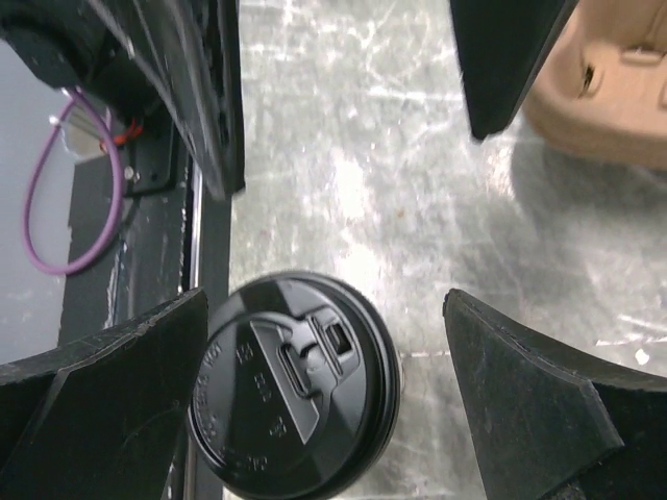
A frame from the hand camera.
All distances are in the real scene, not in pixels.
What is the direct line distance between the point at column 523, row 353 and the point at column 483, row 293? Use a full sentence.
The point at column 483, row 293 lies at a distance from the point at column 523, row 353 of about 17.0 cm.

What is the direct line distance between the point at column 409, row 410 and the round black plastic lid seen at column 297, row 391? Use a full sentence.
The round black plastic lid seen at column 297, row 391 lies at a distance from the point at column 409, row 410 of about 12.1 cm.

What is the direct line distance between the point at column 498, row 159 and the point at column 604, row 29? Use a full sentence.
The point at column 604, row 29 lies at a distance from the point at column 498, row 159 of about 9.0 cm.

